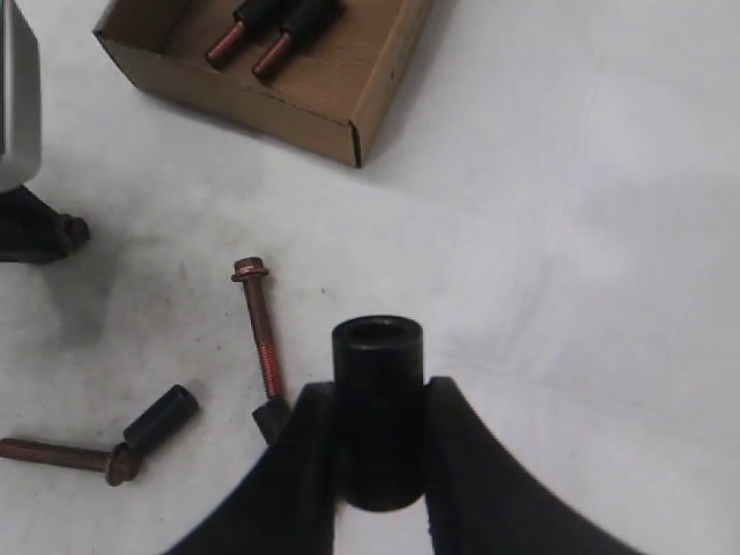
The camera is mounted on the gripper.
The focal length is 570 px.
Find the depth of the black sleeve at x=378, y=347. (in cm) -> 10.0 cm
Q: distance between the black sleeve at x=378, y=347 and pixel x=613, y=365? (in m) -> 0.241 m
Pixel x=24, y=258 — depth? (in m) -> 0.306 m
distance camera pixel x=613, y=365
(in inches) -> 11.9 in
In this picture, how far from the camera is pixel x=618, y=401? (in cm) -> 29.6 cm
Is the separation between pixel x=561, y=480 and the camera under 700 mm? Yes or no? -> yes
